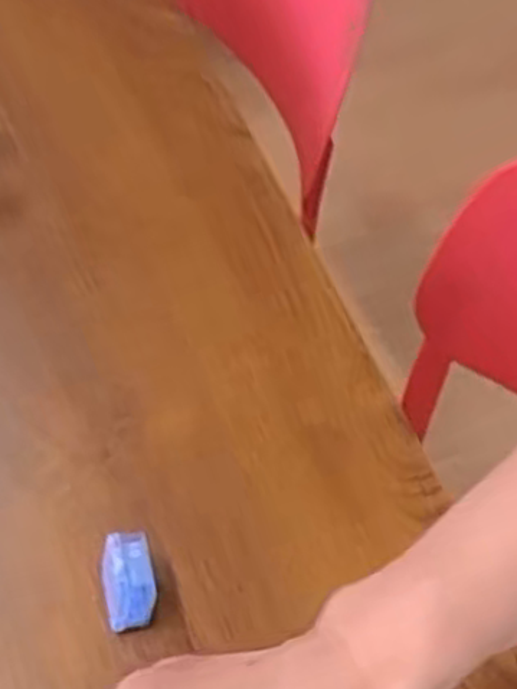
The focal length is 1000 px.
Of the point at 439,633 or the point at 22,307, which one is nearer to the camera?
the point at 439,633

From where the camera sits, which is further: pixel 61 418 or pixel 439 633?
pixel 61 418

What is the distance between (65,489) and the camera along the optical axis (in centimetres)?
58.6

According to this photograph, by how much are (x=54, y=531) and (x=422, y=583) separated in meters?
0.291

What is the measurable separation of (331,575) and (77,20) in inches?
20.49

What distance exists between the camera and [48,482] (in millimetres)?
589

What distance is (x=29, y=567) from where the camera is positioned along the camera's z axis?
1.833 feet

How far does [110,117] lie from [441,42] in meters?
1.282

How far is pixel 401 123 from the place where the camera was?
1898 mm

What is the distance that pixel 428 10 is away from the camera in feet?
6.492

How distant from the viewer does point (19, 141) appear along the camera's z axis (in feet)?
2.502

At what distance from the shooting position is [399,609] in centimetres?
33.5

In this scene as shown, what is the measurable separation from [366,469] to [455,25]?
1.534 m

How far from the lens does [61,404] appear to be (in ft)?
2.045

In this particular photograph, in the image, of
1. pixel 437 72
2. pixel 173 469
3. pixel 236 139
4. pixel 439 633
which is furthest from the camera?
pixel 437 72

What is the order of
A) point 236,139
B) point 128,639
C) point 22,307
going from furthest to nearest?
point 236,139
point 22,307
point 128,639

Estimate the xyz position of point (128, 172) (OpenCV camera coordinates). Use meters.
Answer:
(-0.096, -0.123, 0.762)

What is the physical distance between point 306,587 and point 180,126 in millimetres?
393

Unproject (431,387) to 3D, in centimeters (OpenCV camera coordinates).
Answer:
(13.9, 3.7, 83.8)

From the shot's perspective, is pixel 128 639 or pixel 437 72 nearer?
pixel 128 639

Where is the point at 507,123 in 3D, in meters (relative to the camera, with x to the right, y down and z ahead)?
(0.438, -0.381, 1.947)

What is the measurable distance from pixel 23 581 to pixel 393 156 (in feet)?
4.742

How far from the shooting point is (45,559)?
56.2cm
